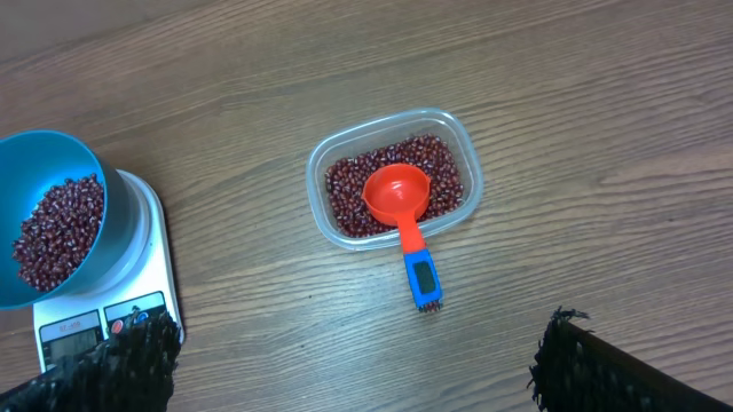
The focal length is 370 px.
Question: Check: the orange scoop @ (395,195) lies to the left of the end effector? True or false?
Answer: false

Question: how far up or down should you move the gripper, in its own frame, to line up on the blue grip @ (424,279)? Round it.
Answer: In gripper coordinates, the vertical correction needed to align with the blue grip @ (424,279) is 4 inches down.

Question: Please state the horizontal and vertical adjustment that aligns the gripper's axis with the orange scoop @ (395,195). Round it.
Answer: In the tool frame, pointing the fingers straight at the orange scoop @ (395,195) calls for a shift of 1 inch right and 3 inches down.

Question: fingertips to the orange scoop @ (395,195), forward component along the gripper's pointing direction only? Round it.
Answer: In the gripper's forward direction, the gap from the tips to the orange scoop @ (395,195) measures 11 inches.

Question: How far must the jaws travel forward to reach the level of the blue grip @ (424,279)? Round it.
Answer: Along the gripper's pointing direction, the blue grip @ (424,279) lies ahead of the fingertips by 7 inches.

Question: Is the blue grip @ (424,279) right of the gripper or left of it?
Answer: In this image, the blue grip @ (424,279) sits on the gripper's right.

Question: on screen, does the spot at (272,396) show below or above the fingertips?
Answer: In the photo, the spot at (272,396) is below the fingertips.

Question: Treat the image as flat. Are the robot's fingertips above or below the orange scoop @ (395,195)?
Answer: In the image, the robot's fingertips are below the orange scoop @ (395,195).

